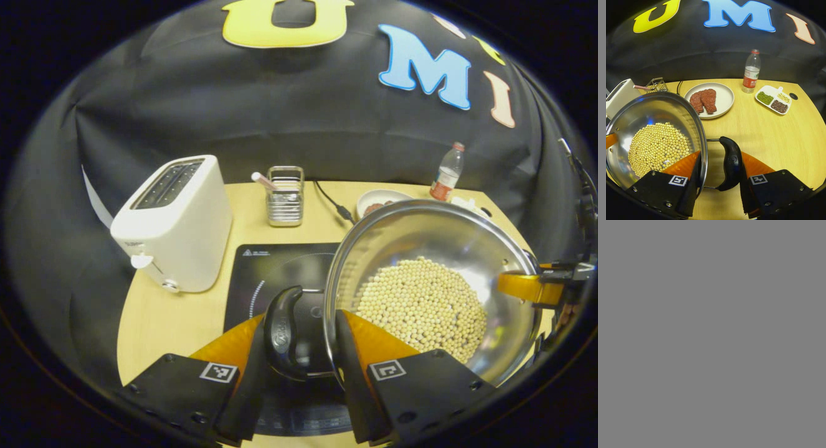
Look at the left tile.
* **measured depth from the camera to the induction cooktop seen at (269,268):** 30.1cm
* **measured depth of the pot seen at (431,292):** 18.7cm
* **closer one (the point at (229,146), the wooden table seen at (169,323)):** the wooden table seen at (169,323)
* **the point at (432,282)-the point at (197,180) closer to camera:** the point at (432,282)
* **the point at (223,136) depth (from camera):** 45.1cm
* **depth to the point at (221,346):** 9.0cm
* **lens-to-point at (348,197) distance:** 51.5cm
